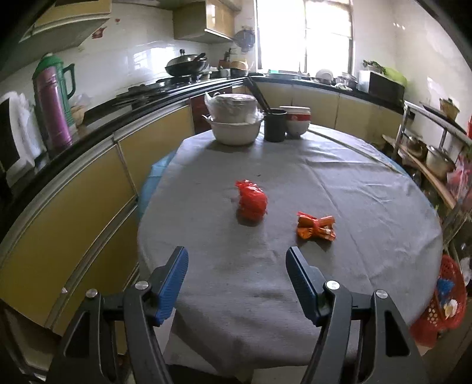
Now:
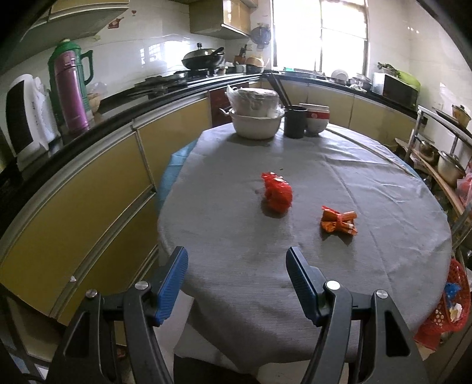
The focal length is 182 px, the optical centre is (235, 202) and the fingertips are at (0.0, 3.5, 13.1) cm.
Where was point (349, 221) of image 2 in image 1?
[326, 226]
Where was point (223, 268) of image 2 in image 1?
[196, 278]
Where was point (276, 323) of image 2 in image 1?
[249, 331]
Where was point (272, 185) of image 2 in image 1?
[245, 194]
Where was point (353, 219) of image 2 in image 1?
[332, 223]
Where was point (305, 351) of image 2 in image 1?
[281, 359]
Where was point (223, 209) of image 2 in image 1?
[198, 220]
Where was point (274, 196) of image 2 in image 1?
[247, 204]
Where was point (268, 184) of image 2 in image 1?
[242, 193]
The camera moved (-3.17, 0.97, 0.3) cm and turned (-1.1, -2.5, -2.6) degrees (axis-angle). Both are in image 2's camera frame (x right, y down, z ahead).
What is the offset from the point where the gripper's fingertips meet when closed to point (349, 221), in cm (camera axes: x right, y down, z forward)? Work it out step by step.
In image 1: (326, 226)
Lens distortion: too large to triangulate
Estimated depth ≈ 26.7 cm
Right of the camera ≈ 19.6 cm
Down from the camera ≈ 3.2 cm
Offset = (right, down, depth) − fingertips = (19.6, 3.2, 26.7) − (0.0, 3.5, 13.1) = (19.6, -0.3, 13.6) cm
Between the fingers? no
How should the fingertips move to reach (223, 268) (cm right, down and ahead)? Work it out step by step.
In image 1: (196, 278)
Lens distortion: too large to triangulate
Estimated depth ≈ 24.0 cm
Right of the camera ≈ -1.6 cm
Down from the camera ≈ 9.0 cm
Offset = (right, down, depth) − fingertips = (-1.6, 9.0, 24.0) − (0.0, 3.5, 13.1) = (-1.6, 5.5, 10.9) cm
Between the fingers? no
